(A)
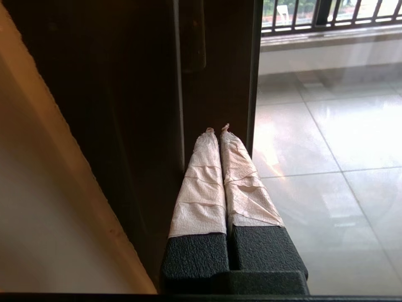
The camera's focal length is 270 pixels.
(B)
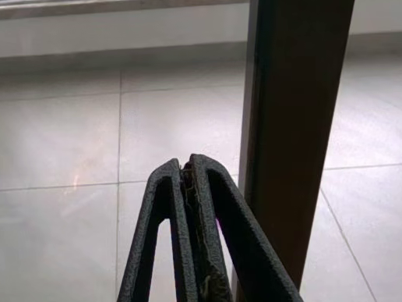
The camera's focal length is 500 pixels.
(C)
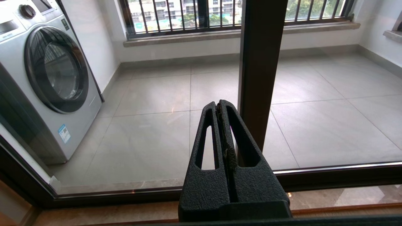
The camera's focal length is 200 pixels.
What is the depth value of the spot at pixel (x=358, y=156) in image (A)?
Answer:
Measured from the camera, the spot at pixel (x=358, y=156) in image (A) is 1.43 metres away.
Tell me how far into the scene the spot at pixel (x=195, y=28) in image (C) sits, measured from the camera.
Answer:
The spot at pixel (x=195, y=28) in image (C) has a depth from the camera of 2.08 metres.
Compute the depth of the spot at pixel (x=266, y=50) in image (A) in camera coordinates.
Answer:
From the lens, the spot at pixel (x=266, y=50) in image (A) is about 1.69 metres away.
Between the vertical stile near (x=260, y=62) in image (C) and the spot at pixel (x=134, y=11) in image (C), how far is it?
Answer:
In the real scene, the spot at pixel (x=134, y=11) in image (C) and the vertical stile near (x=260, y=62) in image (C) are separated by 1.82 metres, point to point.
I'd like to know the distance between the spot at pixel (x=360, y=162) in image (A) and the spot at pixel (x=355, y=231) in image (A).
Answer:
The distance of the spot at pixel (x=360, y=162) in image (A) from the spot at pixel (x=355, y=231) in image (A) is about 0.41 metres.
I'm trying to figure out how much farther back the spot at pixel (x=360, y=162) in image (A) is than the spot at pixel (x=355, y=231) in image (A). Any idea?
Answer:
Taking the spot at pixel (x=355, y=231) in image (A) as the reference, the spot at pixel (x=360, y=162) in image (A) is farther away by 0.25 metres.
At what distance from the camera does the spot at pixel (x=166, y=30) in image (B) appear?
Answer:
The distance between the camera and the spot at pixel (x=166, y=30) in image (B) comes out to 2.13 metres.
